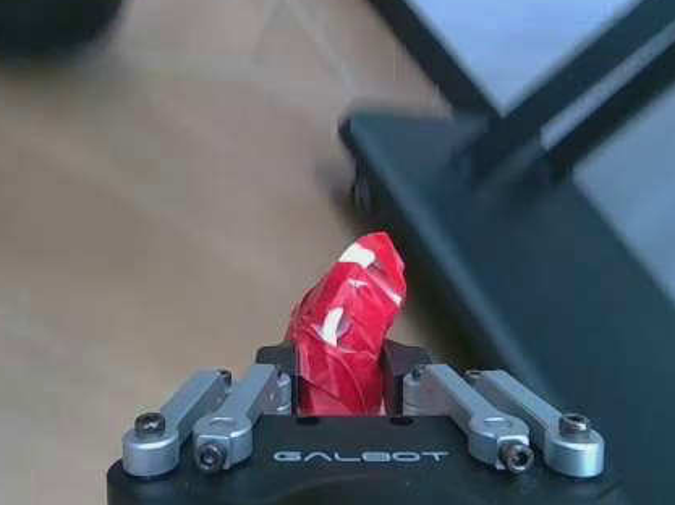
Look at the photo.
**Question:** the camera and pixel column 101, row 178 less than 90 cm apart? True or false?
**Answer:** true

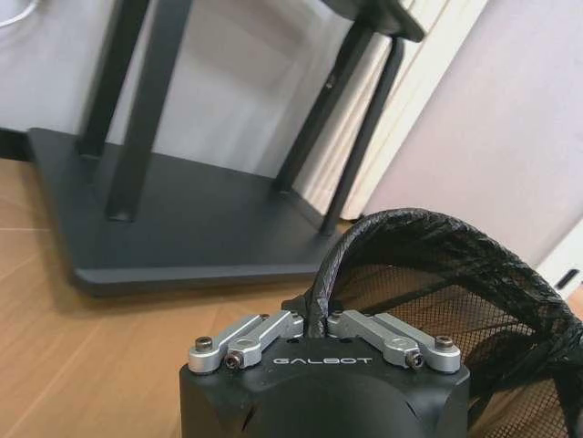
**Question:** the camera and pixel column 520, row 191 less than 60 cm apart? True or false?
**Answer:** false

